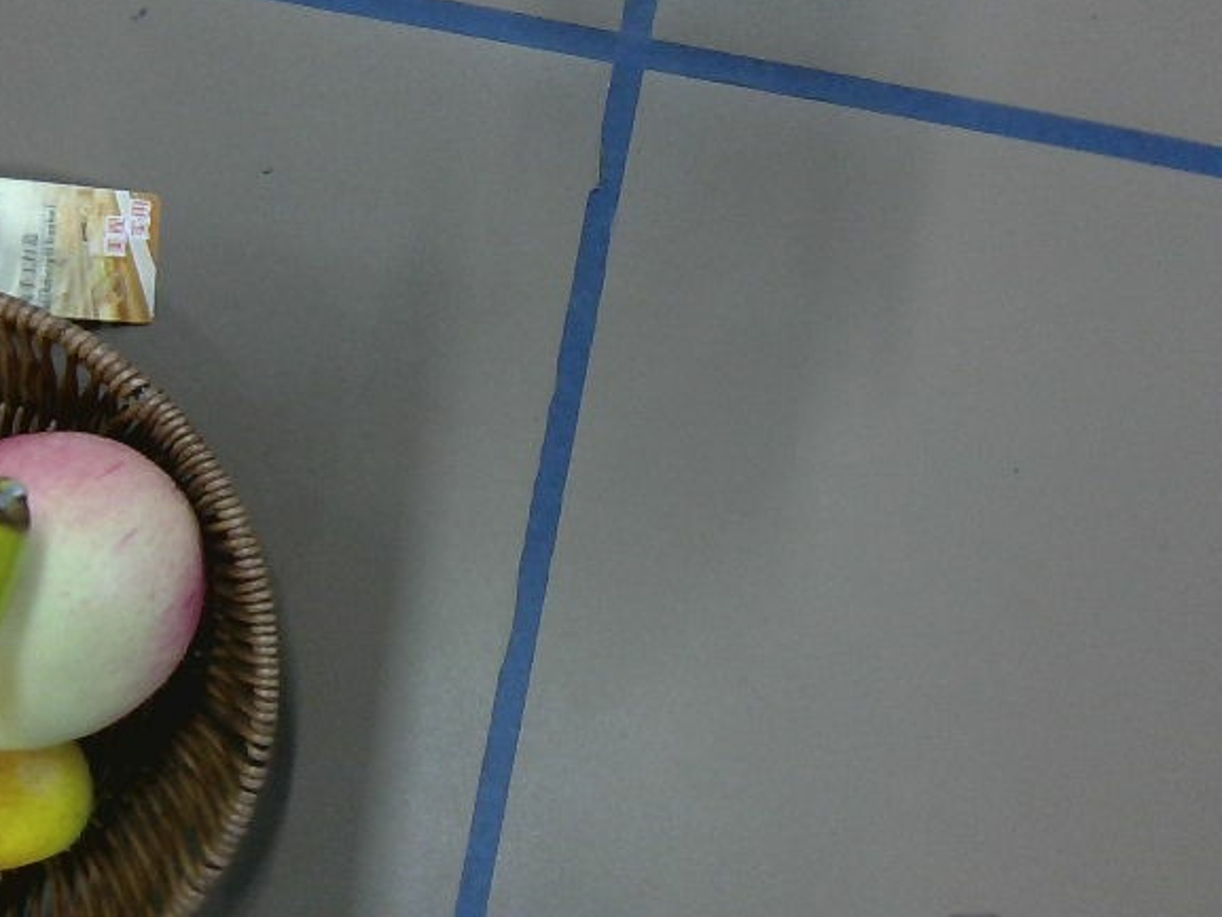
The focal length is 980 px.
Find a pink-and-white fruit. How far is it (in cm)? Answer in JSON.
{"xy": [100, 621], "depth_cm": 24.5}
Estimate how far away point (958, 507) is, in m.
0.33
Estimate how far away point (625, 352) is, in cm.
32.3
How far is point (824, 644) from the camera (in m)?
0.33
